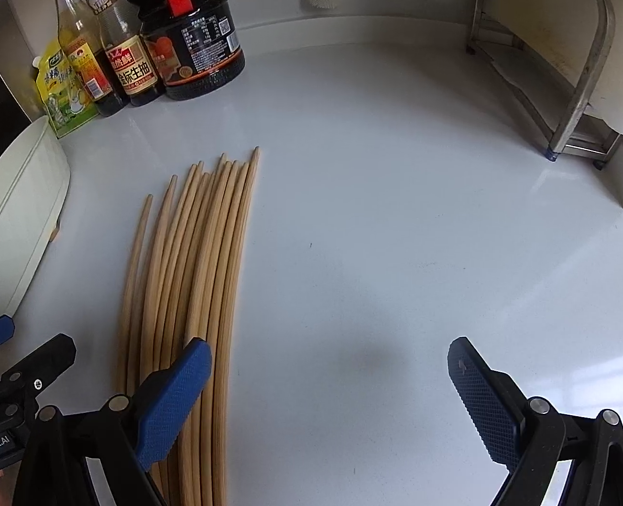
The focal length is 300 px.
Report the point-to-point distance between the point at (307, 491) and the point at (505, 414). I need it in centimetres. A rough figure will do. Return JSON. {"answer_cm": 10}
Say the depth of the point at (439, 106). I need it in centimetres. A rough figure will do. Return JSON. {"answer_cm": 22}
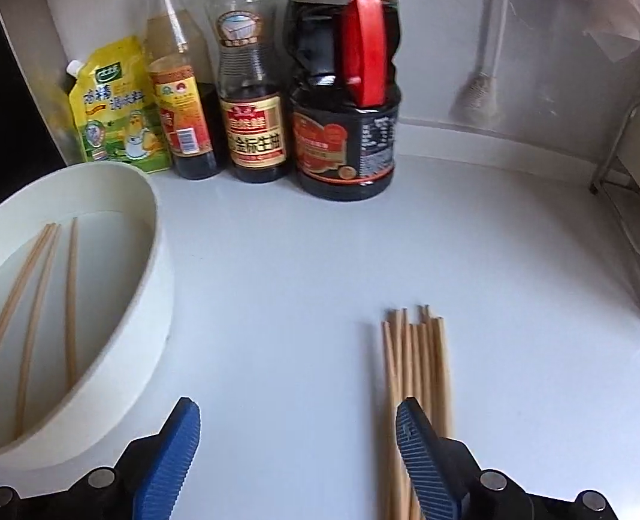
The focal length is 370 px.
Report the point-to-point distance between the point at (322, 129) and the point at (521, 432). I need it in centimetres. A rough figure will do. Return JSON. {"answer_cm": 28}
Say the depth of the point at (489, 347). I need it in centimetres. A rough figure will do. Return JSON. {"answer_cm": 25}
